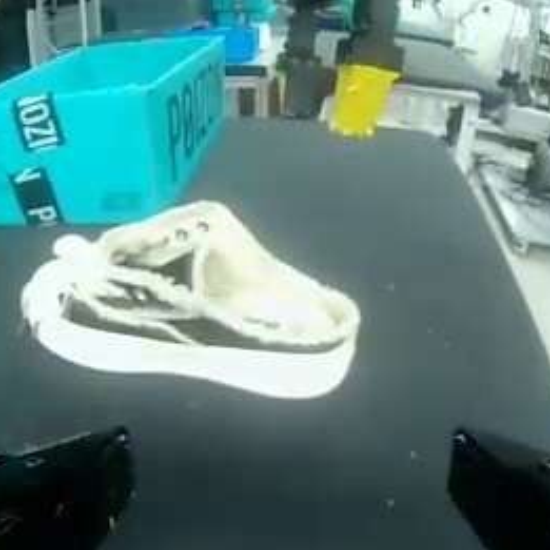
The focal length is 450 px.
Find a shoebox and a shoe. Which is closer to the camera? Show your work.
Shoebox: pixel (95, 138), depth ≈ 41.4 cm
Shoe: pixel (175, 296), depth ≈ 25.4 cm
Compare the depths: 25.4 < 41.4
Answer: shoe
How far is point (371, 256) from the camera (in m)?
0.44
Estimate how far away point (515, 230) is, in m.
1.78
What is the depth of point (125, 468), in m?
0.10
